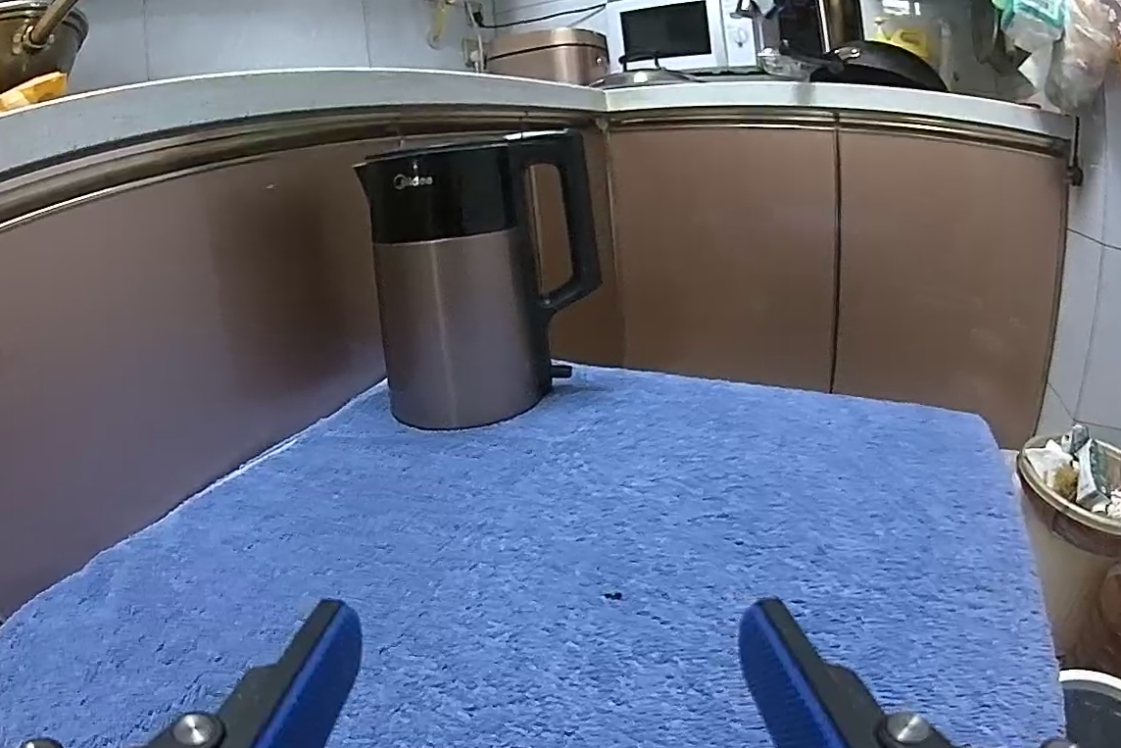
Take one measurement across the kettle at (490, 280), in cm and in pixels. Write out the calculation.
Physical span ≈ 19.3 cm
Endpoints: (377, 297), (598, 265)
Apparent span = √((598 − 377)² + (297 − 265)²) = 223 px
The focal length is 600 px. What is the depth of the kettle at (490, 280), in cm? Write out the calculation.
Depth = focal length × physical span / apparent span = 600 × 19.3 / 223 = 51.9 cm
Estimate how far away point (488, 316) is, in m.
0.492
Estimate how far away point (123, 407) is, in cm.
38.5
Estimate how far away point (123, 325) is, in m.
0.374
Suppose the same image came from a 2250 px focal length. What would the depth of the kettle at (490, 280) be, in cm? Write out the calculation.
Depth = focal length × physical span / apparent span = 2250 × 19.3 / 223 = 194.7 cm
